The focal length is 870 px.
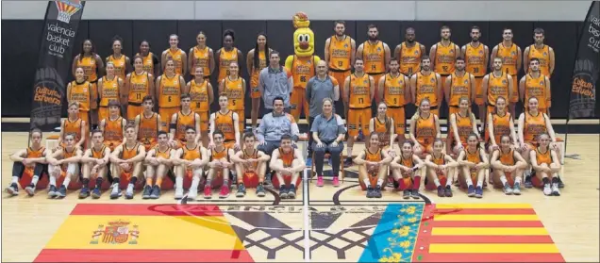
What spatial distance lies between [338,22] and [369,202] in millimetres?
3981

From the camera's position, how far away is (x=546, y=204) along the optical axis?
10.9 m

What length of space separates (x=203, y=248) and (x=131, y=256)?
0.76 metres

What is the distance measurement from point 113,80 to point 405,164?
15.5 ft

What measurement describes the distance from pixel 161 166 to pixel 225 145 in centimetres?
105

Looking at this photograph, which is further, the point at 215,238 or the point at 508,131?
the point at 508,131

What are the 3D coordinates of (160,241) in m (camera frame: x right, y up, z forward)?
(-1.50, -1.19, 9.34)

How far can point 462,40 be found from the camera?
55.6ft

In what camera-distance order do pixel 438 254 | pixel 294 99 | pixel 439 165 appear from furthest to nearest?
pixel 294 99, pixel 439 165, pixel 438 254

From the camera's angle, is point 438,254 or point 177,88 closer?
point 438,254

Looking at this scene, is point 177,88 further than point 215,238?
Yes

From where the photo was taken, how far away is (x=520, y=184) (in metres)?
11.8

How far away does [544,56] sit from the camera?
1388cm

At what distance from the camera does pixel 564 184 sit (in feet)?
39.5

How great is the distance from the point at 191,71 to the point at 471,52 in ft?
15.2

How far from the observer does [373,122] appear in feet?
40.1

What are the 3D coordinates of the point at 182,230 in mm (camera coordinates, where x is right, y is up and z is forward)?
(-1324, -1117, 9758)

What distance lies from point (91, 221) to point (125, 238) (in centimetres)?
82

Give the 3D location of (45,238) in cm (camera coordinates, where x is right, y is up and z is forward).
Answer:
(-276, -117, 939)

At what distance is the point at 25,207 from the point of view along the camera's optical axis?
10.7 metres

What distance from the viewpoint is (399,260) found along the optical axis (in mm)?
8734

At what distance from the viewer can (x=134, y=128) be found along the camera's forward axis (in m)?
11.8

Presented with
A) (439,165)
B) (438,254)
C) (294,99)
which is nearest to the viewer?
(438,254)
